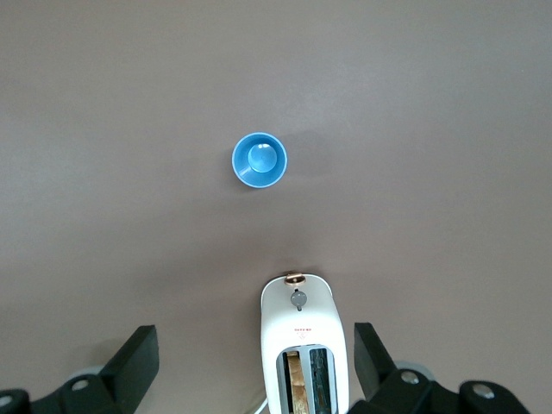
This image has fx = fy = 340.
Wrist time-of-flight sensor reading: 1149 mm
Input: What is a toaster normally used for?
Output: Browning slices of bread
Input: Determine the left-right offset of the white toaster near (304, 345) from the fingertips.
Output: right: 2.1 inches
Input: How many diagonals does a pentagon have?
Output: A pentagon has five diagonals.
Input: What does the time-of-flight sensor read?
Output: The time-of-flight sensor reads 1149 mm.
Input: Up-down offset from the TCP line to the white toaster near (304, 345), per the wrist camera?
Output: down: 7.3 inches
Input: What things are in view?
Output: Blue cup, white toaster, bread, black gripper fingers
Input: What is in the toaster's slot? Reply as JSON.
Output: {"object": "bread", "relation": "in", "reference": "toaster"}
